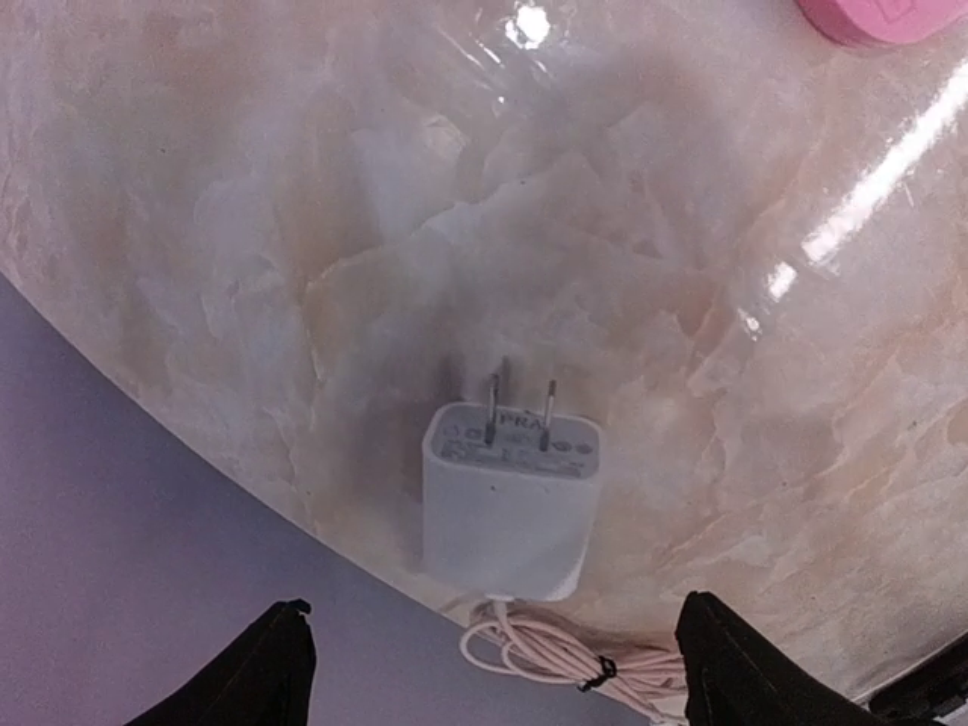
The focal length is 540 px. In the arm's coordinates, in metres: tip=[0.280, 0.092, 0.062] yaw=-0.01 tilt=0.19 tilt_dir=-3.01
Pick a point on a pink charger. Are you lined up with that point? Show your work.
Pink charger: pixel (852, 21)
Spot straight below the gripper: (514, 526)
Error right in the picture ≈ 0.061 m
Error up in the picture ≈ 0.112 m
Picture right, in the arm's axes = (cos(yaw), sin(yaw)) = (cos(-0.01), sin(-0.01)) = (1.000, -0.010)
Picture up, in the arm's axes = (-sin(yaw), cos(yaw)) = (0.010, 1.000)
Move = error right × picture right + error up × picture up = 0.061 × (1.000, -0.010) + 0.112 × (0.010, 1.000) = (0.062, 0.111) m
Target = tip + move = (0.280, 0.092) + (0.062, 0.111) = (0.342, 0.203) m
Length of the move = √(0.062² + 0.111²) = 0.127 m
Lined up (within 0.02 m)? 0.127 ≥ 0.02, so no
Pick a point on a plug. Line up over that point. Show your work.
Plug: pixel (511, 475)
Spot straight below the gripper: (514, 526)
Error right in the picture ≈ 0.000 m
Error up in the picture ≈ 0.015 m
Picture right, in the arm's axes = (cos(yaw), sin(yaw)) = (cos(-0.01), sin(-0.01)) = (1.000, -0.010)
Picture up, in the arm's axes = (-sin(yaw), cos(yaw)) = (0.010, 1.000)
Move = error right × picture right + error up × picture up = 0.000 × (1.000, -0.010) + 0.015 × (0.010, 1.000) = (0.000, 0.015) m
Target = tip + move = (0.280, 0.092) + (0.000, 0.015) = (0.280, 0.107) m
Length of the move = √(0.000² + 0.015²) = 0.015 m
Lined up before the move (within 0.02 m)? 0.015 < 0.02, so yes
